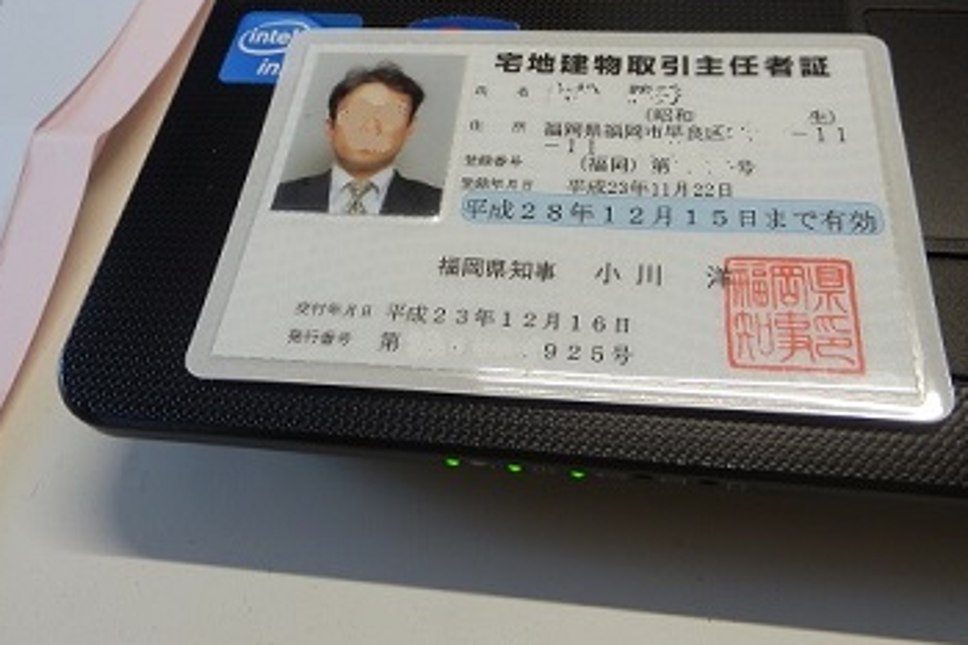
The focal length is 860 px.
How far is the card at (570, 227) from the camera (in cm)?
12.0
